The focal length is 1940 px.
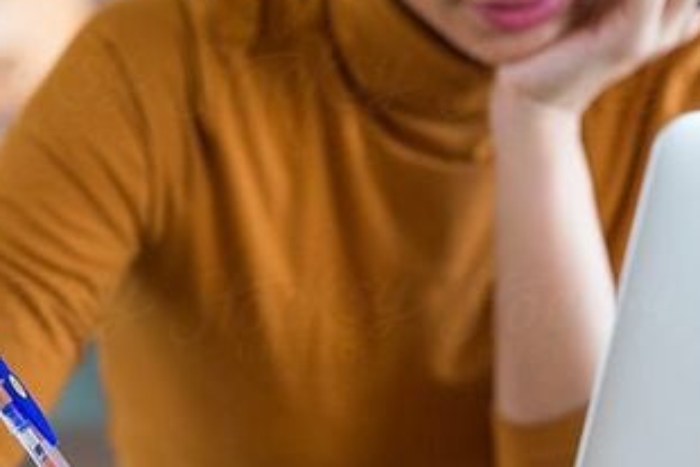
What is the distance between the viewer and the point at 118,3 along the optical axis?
1.31 metres

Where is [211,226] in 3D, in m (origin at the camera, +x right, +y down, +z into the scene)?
(-0.09, 0.00, 1.32)

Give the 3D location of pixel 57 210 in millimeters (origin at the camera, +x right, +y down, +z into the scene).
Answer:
(-177, -14, 1169)

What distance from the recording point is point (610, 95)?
4.54ft

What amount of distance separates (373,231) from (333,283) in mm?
49

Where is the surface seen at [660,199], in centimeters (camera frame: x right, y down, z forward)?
(10, -1, 62)

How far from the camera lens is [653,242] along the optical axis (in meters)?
0.62

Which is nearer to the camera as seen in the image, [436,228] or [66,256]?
[66,256]

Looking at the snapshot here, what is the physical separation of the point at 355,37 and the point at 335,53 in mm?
31

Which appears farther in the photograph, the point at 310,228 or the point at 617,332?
the point at 310,228

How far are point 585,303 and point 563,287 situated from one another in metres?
0.02

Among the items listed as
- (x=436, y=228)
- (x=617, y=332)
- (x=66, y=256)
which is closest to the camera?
(x=617, y=332)

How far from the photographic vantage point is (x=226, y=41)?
1325 millimetres

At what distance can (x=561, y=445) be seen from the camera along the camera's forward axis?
1.22 meters

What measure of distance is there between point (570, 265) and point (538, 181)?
0.19 ft

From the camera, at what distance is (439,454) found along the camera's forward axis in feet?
4.48

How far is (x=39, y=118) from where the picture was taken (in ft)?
3.97

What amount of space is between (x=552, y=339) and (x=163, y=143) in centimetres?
28

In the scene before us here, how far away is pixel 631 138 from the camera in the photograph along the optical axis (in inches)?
54.5

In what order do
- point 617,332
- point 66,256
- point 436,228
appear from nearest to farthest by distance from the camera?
point 617,332 → point 66,256 → point 436,228

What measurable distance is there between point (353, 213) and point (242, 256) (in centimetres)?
9

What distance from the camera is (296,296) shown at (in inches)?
52.5

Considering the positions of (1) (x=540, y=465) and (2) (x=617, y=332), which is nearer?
(2) (x=617, y=332)
